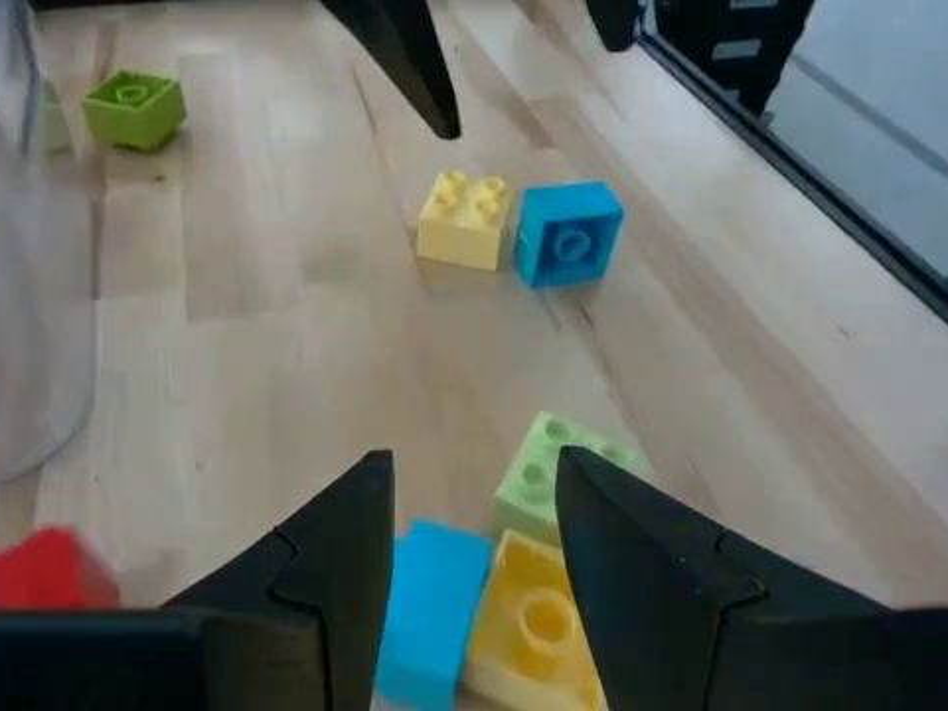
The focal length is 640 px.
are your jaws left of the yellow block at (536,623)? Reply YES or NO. YES
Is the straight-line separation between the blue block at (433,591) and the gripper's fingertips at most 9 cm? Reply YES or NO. YES
